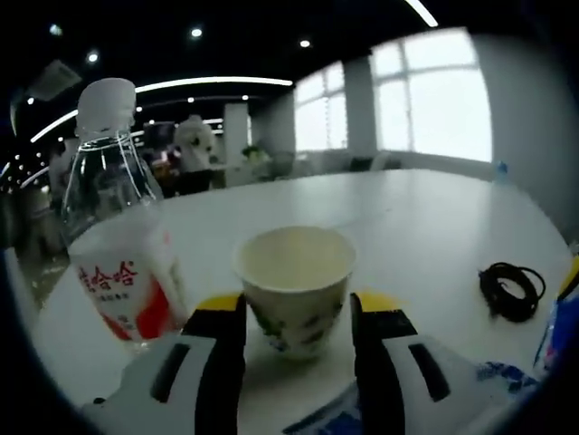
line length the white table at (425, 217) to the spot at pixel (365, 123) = 9.0 ft.
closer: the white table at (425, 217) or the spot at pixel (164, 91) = The white table at (425, 217).
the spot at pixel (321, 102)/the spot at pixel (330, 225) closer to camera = The spot at pixel (330, 225).
